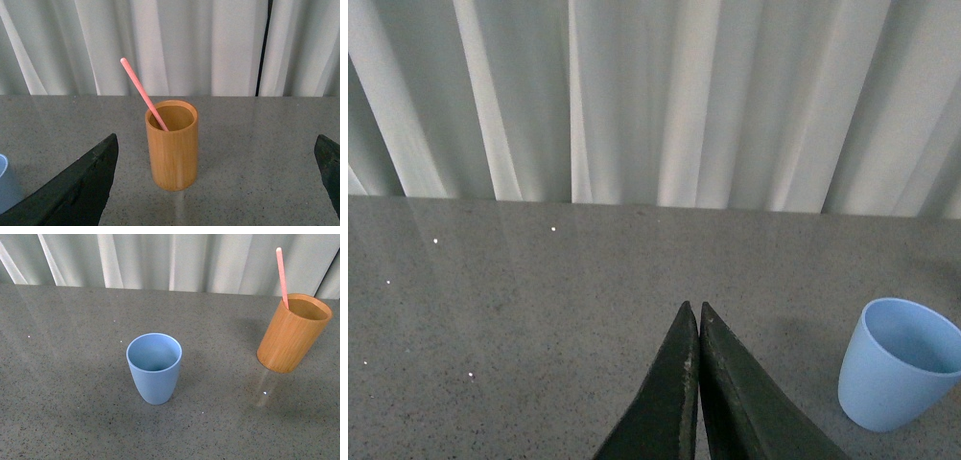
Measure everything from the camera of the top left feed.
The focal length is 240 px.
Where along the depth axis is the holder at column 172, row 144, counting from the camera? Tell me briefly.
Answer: Its depth is about 33.5 centimetres.
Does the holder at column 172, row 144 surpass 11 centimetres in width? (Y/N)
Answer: N
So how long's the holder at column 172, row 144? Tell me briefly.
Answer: Probably 14.6 centimetres.
